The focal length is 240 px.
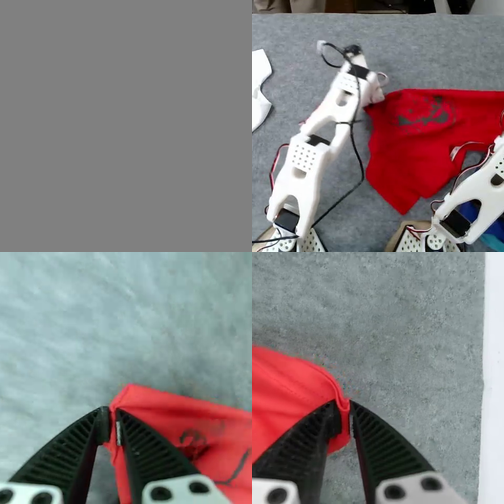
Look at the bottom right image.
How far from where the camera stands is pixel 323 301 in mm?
240

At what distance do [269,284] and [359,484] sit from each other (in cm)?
22.6

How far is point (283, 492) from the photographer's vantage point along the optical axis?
2.85 inches

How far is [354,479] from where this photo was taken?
0.26 metres

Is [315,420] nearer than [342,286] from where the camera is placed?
Yes

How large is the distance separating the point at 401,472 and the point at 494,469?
31.4cm

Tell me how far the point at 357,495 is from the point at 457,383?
0.19 metres

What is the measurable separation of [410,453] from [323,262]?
0.713 feet

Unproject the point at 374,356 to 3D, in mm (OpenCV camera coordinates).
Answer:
(-4, -25, 268)

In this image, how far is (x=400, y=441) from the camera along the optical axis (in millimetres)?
101

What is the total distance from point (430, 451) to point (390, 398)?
95 mm

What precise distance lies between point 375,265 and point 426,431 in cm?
20.9

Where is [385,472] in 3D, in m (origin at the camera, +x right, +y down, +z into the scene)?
(0.002, 0.034, 0.086)

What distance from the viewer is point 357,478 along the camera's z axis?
0.26 metres

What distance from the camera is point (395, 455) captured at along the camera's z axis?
0.09m

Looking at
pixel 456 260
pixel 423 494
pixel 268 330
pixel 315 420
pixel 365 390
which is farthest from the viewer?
pixel 456 260

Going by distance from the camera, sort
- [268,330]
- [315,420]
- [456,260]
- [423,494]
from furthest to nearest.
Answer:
[456,260], [268,330], [315,420], [423,494]

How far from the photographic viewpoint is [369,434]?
10.7cm

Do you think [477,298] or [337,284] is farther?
[477,298]

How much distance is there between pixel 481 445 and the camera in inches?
14.06

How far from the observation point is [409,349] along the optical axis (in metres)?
0.29

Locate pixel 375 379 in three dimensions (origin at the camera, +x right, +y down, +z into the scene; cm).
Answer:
(-0.3, 0.2, 27.3)

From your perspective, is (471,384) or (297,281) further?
(471,384)
